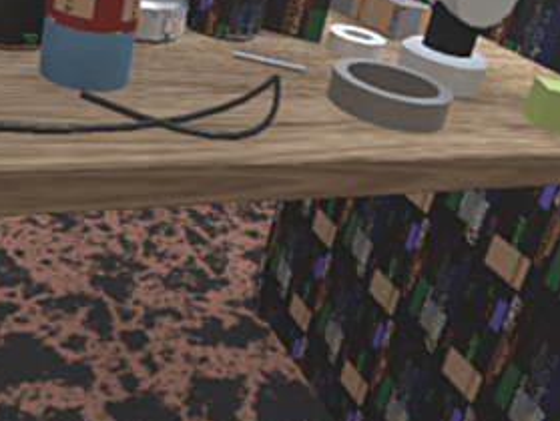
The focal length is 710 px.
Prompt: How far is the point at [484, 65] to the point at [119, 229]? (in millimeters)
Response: About 1540 mm

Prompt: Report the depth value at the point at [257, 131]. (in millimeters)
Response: About 457 mm

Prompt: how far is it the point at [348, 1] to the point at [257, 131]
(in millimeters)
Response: About 434 mm

